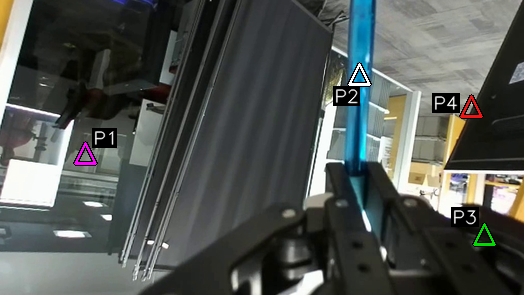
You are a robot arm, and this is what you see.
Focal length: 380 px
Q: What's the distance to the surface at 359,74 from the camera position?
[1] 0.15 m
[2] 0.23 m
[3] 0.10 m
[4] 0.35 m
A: [1]
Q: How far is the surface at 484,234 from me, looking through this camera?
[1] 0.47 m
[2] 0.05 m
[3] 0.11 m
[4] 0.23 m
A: [3]
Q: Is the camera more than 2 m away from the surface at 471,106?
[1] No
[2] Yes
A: [2]
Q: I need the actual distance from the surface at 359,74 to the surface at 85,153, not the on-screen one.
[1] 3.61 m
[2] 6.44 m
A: [1]
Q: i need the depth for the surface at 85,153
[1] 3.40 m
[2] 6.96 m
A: [1]
